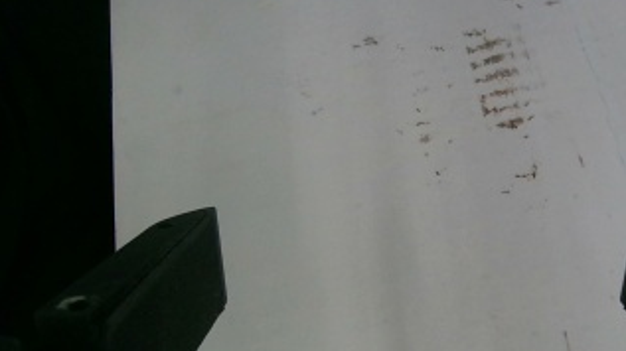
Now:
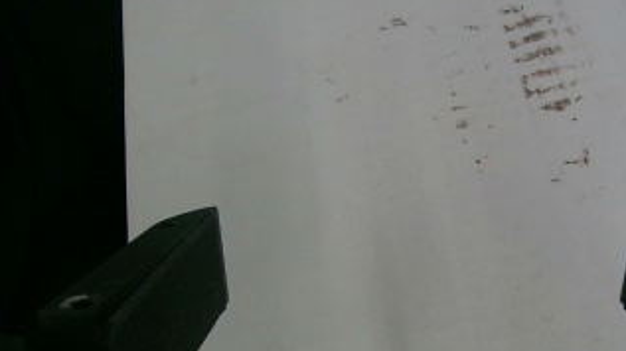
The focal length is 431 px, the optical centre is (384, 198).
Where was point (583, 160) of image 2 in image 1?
[531, 174]
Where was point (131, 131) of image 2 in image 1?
[119, 136]
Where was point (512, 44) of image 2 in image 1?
[473, 65]
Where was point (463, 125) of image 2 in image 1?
[425, 139]
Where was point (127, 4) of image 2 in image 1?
[115, 15]
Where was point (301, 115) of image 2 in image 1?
[278, 126]
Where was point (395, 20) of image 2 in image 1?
[368, 39]
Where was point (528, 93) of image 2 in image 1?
[485, 111]
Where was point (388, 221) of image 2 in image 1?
[355, 226]
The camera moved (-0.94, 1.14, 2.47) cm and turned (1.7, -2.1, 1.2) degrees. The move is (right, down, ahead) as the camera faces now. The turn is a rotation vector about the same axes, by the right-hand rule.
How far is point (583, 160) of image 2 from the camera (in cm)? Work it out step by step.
Same point in image 1: (531, 174)
Lens distortion: small
With the camera's turn undone = (531, 174) rotated by (-1.7, 2.1, -1.2) degrees = (548, 183)
Shift in x = 548 - 583 = -35 px
Pixels from centre = 548 - 384 = 164 px
Depth = (focal length × move right - pixels from centre × move ahead) / shift = (431 × (-0.94) - 164 × 2.47) / (-35) = (-405.14 - 405.08) / (-35) = -810.22 / (-35) = 23.1 cm
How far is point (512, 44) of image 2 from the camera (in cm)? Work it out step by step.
Same point in image 1: (473, 65)
Lens distortion: small
With the camera's turn undone = (473, 65) rotated by (-1.7, 2.1, -1.2) degrees = (486, 76)
Shift in y = 76 - 44 = 32 px
Pixels from centre = 76 - 198 = -122 px
Depth = (focal length × move down - pixels from centre × move ahead) / shift = (431 × 1.14 - (-122) × 2.47) / 32 = (491.34 - (-301.34)) / 32 = 792.68 / 32 = 24.8 cm
